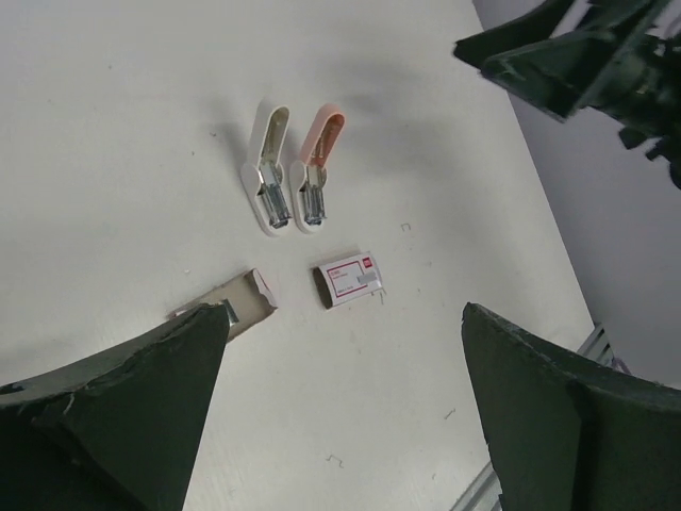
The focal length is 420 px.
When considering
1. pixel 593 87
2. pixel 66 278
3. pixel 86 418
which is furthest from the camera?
pixel 593 87

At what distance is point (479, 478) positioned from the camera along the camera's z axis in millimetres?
461

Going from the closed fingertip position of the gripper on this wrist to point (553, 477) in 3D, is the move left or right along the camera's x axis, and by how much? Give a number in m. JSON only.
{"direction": "right", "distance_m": 0.042}

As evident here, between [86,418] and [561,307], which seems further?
[561,307]

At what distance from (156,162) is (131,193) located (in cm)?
3.3

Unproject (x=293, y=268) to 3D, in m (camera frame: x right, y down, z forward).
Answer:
(-0.042, 0.008, 0.368)

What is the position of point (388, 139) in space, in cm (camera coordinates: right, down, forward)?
(5.7, -14.3, 49.8)

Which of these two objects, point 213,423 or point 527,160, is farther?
point 527,160

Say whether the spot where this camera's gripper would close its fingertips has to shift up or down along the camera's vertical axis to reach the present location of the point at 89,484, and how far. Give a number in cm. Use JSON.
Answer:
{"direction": "down", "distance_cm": 2.2}

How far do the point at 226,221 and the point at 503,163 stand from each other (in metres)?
0.510

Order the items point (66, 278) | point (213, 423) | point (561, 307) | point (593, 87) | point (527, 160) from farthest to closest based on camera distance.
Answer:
1. point (527, 160)
2. point (561, 307)
3. point (593, 87)
4. point (213, 423)
5. point (66, 278)

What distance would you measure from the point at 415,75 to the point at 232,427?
19.58 inches

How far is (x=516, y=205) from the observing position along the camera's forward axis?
671 mm

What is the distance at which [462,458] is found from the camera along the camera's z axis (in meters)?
0.448

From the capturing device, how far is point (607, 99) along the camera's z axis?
351 mm

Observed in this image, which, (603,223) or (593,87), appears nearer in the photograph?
(593,87)

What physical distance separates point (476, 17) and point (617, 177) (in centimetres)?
38.0

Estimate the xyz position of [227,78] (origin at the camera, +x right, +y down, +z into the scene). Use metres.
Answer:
(-0.102, -0.162, 0.371)

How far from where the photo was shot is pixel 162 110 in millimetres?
325

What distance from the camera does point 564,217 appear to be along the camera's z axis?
788 millimetres

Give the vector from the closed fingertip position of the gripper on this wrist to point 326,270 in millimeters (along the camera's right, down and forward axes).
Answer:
(-13, -8, 223)

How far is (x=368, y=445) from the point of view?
0.373 metres

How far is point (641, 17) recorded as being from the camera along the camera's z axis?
0.945ft

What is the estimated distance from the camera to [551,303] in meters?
0.668

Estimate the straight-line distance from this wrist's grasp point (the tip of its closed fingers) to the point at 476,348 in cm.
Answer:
4.7

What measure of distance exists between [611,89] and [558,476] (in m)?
0.368

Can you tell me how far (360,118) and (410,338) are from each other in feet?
0.822
